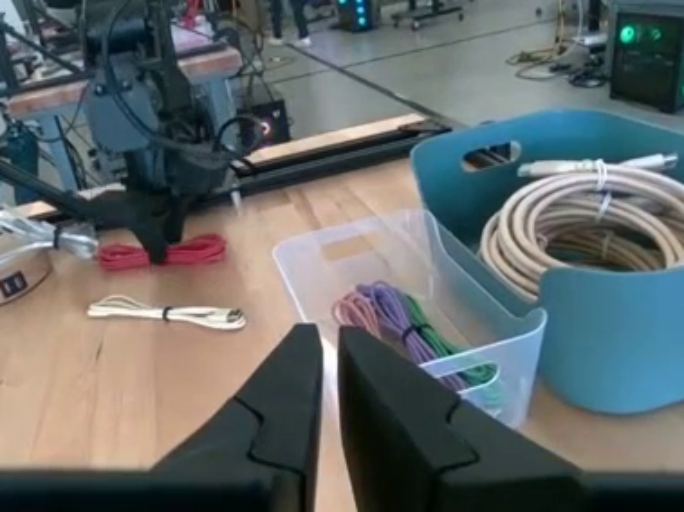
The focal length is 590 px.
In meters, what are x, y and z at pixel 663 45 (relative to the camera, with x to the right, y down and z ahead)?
(1.612, -1.064, 3.135)

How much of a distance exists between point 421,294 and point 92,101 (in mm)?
340

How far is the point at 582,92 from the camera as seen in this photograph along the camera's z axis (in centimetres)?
339.4

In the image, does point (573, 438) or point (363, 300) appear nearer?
point (573, 438)

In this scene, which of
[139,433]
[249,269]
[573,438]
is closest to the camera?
[573,438]

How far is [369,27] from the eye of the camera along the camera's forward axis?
5349 millimetres

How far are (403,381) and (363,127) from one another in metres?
0.909

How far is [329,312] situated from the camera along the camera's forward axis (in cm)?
52.0

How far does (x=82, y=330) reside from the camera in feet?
1.812

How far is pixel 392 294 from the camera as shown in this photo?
1.588ft

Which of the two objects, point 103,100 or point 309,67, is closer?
point 103,100

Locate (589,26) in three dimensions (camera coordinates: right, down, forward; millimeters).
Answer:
(1635, -1536, 4084)

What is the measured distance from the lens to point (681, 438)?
0.373 metres

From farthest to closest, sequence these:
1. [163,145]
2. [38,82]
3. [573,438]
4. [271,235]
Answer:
[38,82], [271,235], [163,145], [573,438]

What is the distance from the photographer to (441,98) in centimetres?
360.4

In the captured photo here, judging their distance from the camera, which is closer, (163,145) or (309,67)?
(163,145)

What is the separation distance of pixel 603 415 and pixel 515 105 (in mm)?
3190

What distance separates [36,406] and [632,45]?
357.3 cm

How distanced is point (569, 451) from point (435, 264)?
190mm

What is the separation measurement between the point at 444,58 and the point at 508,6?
137.9 centimetres

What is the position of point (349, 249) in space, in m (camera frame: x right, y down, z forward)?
(0.005, -0.005, 0.505)

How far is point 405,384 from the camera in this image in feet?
0.268

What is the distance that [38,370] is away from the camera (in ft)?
1.652
